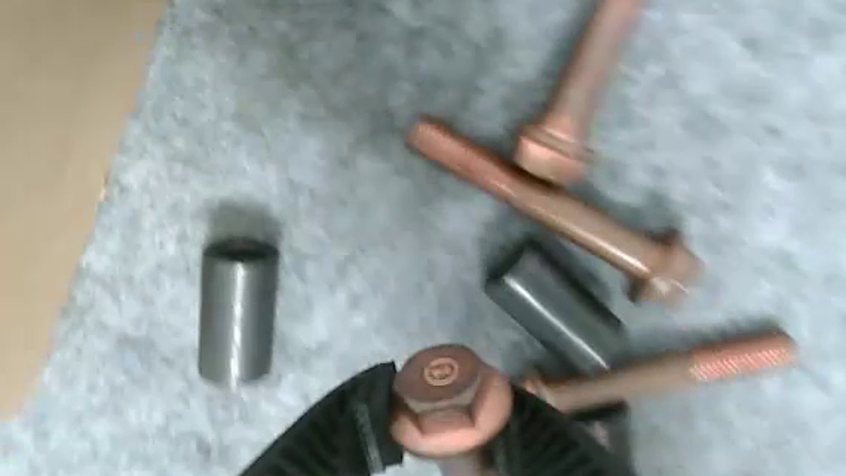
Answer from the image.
In a swap of the grey sleeve at x=239, y=309 and the black sleeve at x=552, y=306, is the grey sleeve at x=239, y=309's trip across the image toward the left or right? Right
To widen the gap between the black sleeve at x=552, y=306 and the grey sleeve at x=239, y=309 by nudging only the grey sleeve at x=239, y=309, which side of the grey sleeve at x=239, y=309 do you touch, left or right, in the camera's view? Right
